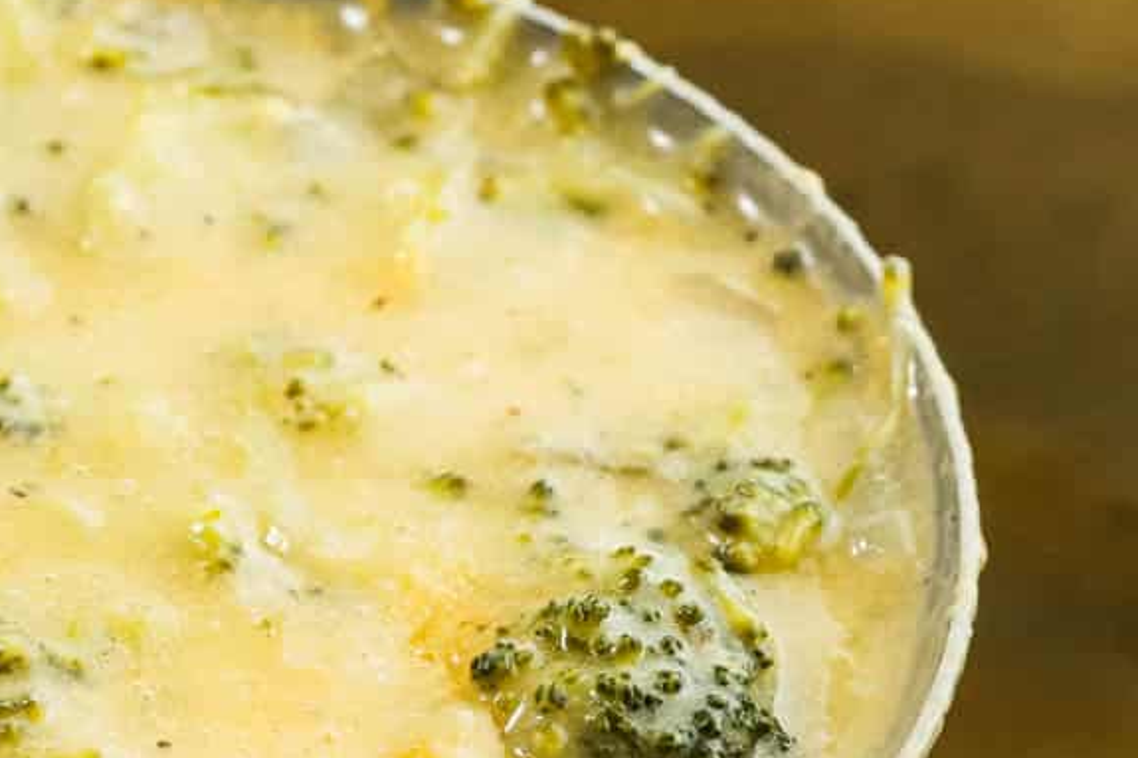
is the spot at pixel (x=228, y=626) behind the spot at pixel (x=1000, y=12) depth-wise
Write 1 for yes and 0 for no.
0
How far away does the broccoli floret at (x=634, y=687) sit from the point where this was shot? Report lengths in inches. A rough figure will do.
16
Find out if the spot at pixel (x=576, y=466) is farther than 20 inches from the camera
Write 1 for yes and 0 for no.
0
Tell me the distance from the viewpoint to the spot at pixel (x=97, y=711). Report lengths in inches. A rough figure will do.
16
